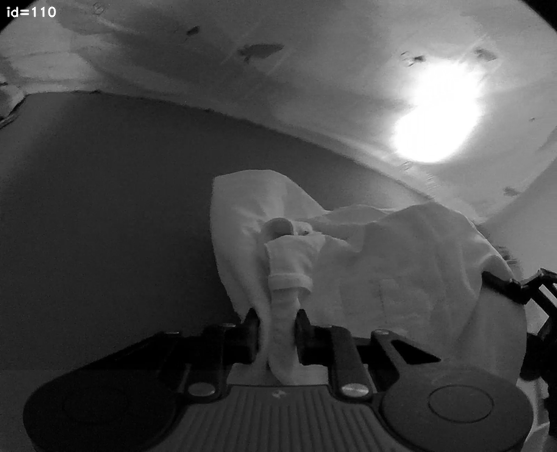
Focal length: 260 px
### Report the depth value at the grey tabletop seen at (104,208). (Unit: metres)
0.255 m

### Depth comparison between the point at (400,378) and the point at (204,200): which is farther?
the point at (204,200)

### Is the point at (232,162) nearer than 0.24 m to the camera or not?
no

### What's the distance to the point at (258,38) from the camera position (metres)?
0.328 m

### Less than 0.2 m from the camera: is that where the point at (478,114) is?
no

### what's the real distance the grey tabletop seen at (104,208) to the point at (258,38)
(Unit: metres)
0.365 m

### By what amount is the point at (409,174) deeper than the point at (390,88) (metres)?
0.184 m

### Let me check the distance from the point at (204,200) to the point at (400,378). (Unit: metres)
0.314 m

